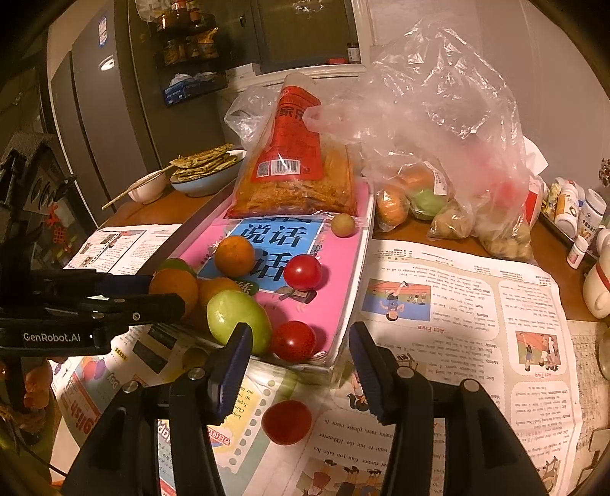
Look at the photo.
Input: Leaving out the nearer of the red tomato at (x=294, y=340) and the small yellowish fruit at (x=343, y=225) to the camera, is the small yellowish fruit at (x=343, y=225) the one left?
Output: Yes.
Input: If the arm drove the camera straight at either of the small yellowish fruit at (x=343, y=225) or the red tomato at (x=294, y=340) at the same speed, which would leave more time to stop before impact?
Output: The small yellowish fruit.
